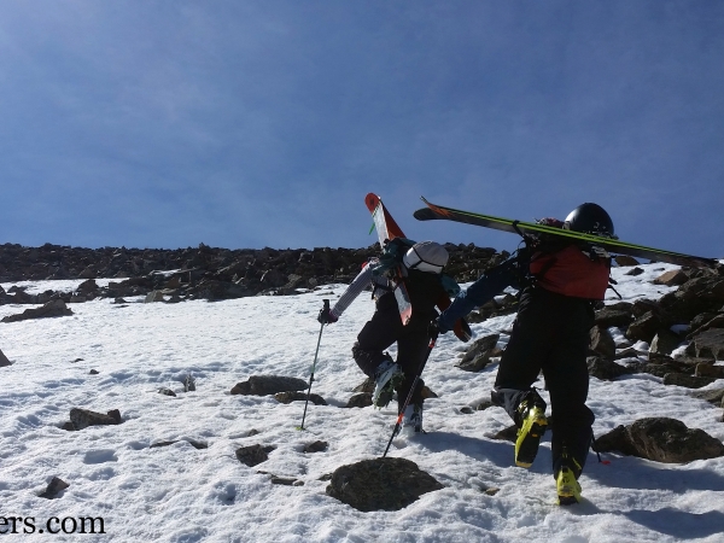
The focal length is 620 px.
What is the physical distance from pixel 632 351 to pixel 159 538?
24.2 feet

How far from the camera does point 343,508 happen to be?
16.2ft

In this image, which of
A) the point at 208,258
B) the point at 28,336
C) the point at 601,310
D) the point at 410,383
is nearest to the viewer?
the point at 410,383

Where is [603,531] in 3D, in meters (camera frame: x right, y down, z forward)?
(1.67, 1.80, 4.42)

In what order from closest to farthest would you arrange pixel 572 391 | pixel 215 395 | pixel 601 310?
pixel 572 391 → pixel 215 395 → pixel 601 310

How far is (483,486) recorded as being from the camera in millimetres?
5441

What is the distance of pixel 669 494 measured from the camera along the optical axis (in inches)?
200

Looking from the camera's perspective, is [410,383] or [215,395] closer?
[410,383]

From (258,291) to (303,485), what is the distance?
635 inches

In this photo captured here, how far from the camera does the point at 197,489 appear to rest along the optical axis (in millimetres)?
5370

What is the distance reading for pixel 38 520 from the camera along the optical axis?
15.8 feet

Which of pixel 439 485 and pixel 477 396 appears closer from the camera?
pixel 439 485

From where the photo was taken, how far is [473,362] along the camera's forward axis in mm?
9797

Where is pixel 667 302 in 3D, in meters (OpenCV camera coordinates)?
(5.28, 0.54, 11.13)

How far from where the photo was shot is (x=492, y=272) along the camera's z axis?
563 cm

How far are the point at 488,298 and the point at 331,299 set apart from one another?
13.4 meters

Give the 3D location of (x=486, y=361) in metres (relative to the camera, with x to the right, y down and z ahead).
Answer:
(1.93, 1.39, 9.79)

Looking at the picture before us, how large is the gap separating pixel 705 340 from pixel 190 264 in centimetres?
2119

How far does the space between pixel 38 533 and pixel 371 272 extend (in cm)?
440

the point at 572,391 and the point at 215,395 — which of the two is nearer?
the point at 572,391

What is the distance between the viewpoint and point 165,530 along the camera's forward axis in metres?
4.69

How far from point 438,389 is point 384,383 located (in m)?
2.33

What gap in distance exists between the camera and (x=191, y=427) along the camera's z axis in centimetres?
716
